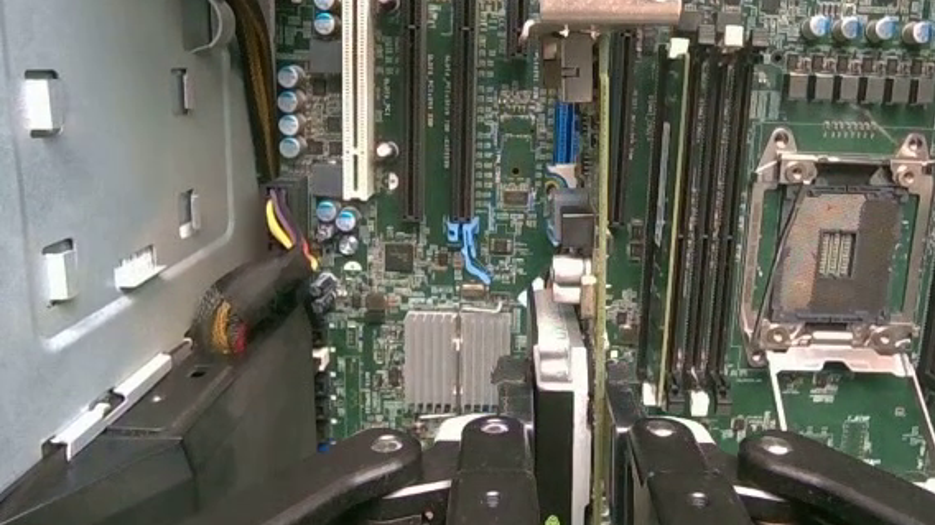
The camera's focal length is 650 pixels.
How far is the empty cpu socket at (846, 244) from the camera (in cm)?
28.1
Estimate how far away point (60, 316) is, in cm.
14.7
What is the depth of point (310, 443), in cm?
24.9
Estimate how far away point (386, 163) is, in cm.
26.1
